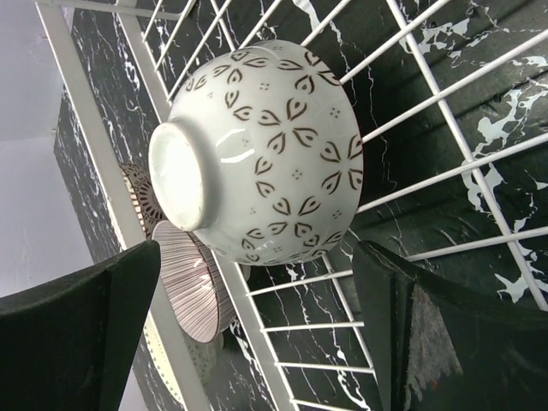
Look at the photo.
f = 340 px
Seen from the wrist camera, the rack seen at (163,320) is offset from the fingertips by 6.0 cm to the left.
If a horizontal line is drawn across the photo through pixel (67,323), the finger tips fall above it.
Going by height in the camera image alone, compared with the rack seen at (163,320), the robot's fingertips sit higher.
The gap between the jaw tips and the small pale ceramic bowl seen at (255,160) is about 4.1 cm.
